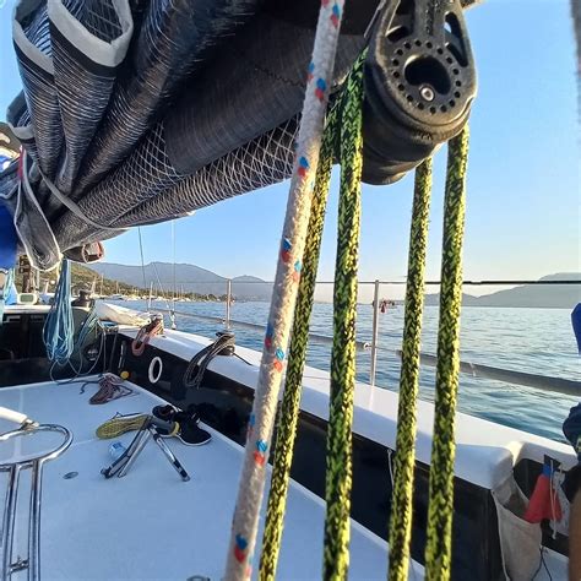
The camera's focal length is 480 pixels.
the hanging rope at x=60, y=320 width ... 0.19 metres.
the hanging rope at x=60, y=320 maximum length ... 0.70 metres.
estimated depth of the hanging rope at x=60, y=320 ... 3.19 metres.
